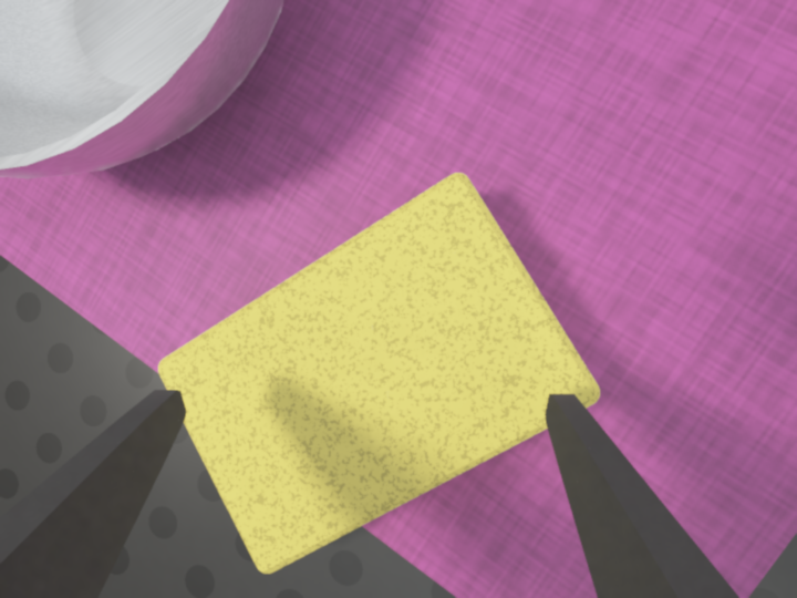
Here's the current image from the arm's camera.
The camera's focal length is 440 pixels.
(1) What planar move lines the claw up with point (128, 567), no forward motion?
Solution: Left by 0.09 meters and down by 0.10 meters
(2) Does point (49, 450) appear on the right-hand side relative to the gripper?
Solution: Nope
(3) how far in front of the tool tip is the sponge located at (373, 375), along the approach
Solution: Approximately 0.02 meters
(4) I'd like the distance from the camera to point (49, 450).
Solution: Approximately 0.17 meters
